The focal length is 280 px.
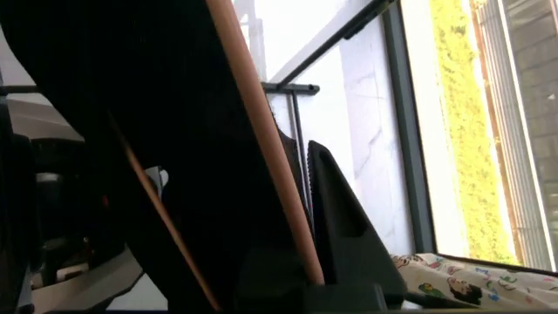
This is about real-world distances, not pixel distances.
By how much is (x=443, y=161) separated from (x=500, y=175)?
0.680 m

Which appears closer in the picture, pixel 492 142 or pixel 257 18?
pixel 257 18

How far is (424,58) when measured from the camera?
373.6cm

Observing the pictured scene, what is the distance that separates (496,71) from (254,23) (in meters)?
3.723

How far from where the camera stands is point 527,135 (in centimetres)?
331.8

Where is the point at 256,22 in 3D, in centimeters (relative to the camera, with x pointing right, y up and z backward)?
(-7.4, 48.5, -100.8)

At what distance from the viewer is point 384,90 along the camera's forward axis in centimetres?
121.0

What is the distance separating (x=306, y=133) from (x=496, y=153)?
3678mm

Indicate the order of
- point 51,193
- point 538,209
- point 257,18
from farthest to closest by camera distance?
point 538,209 → point 257,18 → point 51,193

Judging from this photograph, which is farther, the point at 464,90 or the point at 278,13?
the point at 464,90

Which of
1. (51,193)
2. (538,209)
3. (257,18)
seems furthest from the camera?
(538,209)

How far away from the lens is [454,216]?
12.149 feet

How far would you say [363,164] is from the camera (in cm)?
111.6

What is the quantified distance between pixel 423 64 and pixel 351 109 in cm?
324.5

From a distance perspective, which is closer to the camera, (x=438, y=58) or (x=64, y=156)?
(x=64, y=156)

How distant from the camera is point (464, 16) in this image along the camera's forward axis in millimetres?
3482

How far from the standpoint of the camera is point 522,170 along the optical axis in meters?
3.387

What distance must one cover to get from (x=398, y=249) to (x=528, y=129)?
3403 millimetres

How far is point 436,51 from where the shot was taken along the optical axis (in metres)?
3.774

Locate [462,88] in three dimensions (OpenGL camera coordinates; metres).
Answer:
(2.406, 0.898, -3.639)

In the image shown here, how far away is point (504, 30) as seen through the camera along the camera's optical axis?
329.9 centimetres

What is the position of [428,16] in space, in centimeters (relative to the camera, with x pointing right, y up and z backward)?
(200.4, 187.6, -371.1)

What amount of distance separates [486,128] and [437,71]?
958 mm
